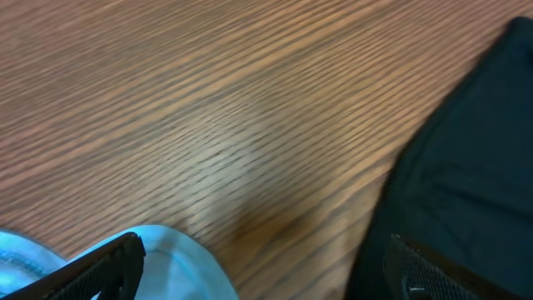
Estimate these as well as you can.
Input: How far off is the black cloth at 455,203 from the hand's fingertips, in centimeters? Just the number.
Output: 12.8
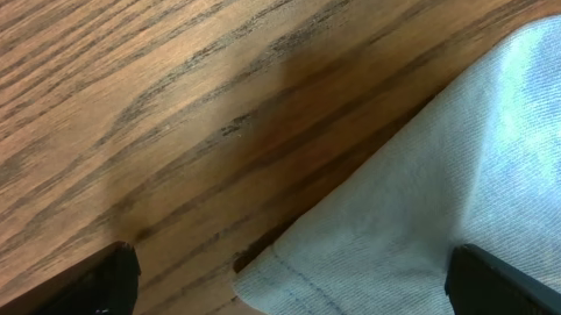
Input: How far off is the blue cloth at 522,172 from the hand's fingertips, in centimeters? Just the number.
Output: 6.4
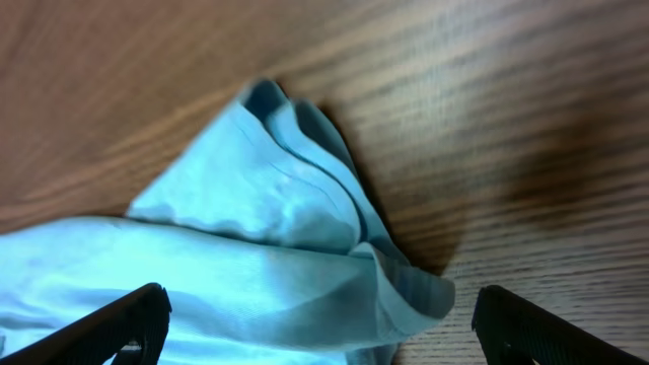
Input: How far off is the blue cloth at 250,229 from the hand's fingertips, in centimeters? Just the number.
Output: 7.6
